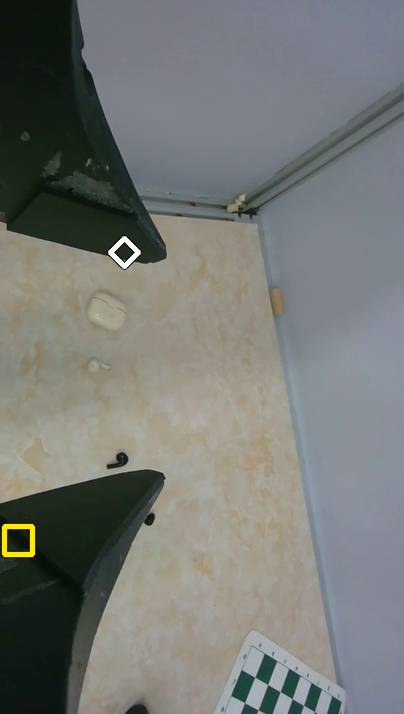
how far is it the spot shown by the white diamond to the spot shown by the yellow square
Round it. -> About 10 centimetres, straight-line.
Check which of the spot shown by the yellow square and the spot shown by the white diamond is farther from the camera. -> I think the spot shown by the white diamond.
